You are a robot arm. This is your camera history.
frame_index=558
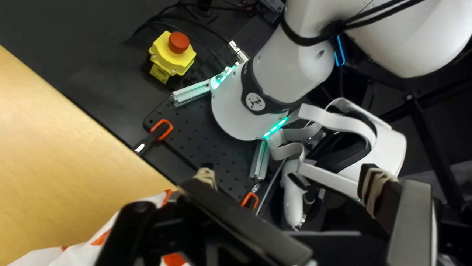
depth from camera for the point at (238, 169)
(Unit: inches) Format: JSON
{"value_in": 21.3}
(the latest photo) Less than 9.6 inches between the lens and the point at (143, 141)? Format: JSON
{"value": false}
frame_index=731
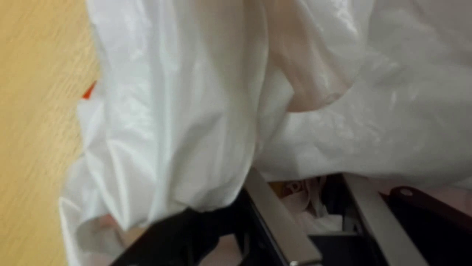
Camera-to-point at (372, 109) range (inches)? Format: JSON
{"value_in": 4.0}
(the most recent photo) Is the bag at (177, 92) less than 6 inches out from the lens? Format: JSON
{"value": true}
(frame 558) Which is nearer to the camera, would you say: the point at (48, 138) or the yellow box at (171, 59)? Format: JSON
{"value": "point at (48, 138)"}
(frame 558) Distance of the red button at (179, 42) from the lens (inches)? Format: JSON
{"value_in": 19.7}
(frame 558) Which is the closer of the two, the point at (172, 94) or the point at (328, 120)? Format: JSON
{"value": "point at (328, 120)"}
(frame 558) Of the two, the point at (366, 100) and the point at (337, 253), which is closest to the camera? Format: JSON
{"value": "point at (337, 253)"}
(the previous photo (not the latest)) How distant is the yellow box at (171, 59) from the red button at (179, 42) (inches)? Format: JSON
{"value_in": 1.3}
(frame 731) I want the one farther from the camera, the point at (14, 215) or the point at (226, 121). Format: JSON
{"value": "point at (14, 215)"}
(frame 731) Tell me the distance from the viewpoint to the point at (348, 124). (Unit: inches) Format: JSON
{"value_in": 4.0}
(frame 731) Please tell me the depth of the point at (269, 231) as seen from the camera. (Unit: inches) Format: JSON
{"value_in": 3.3}
